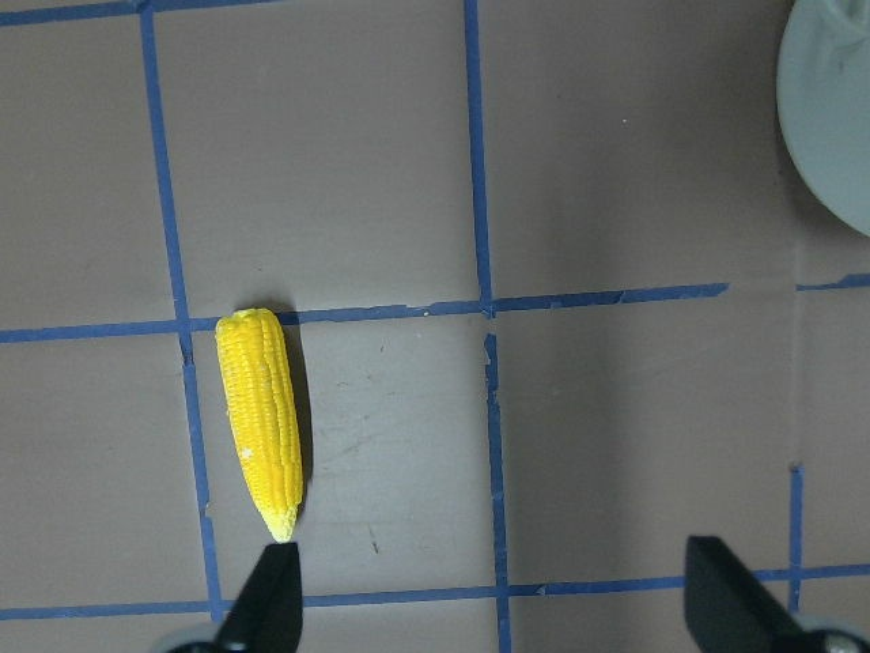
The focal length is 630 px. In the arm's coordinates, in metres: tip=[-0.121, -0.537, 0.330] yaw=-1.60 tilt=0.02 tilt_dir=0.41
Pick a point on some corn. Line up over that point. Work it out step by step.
Corn: pixel (252, 353)
Spot straight below the gripper: (461, 358)
Gap right in the image ~ -0.154 m
Gap up in the image ~ 0.014 m
Image right, in the arm's axes = (cos(yaw), sin(yaw)) = (cos(-1.60), sin(-1.60)) = (-0.029, -1.000)
Image up, in the arm's axes = (-sin(yaw), cos(yaw)) = (1.000, -0.029)
Move = gap right * image right + gap up * image up = -0.154 * (-0.029, -1.000) + 0.014 * (1.000, -0.029) = (0.018, 0.154) m
Goal = tip + move = (-0.121, -0.537) + (0.018, 0.154) = (-0.103, -0.383) m
Distance to move = sqrt(0.018**2 + 0.154**2) = 0.155 m
Lined up before moving (within 0.02 m)? 0.155 >= 0.02, so no
